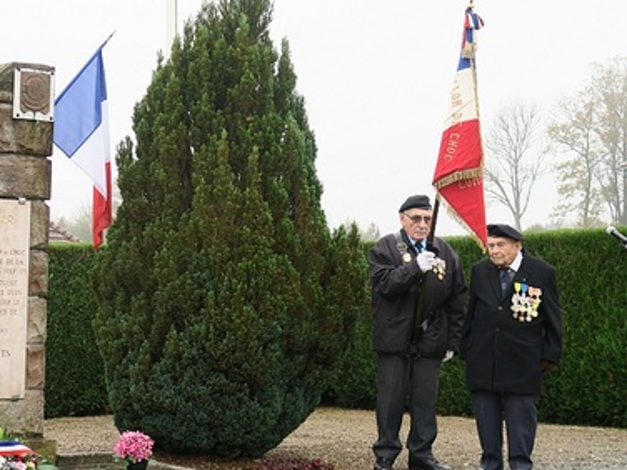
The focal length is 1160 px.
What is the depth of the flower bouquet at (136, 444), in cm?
785.5
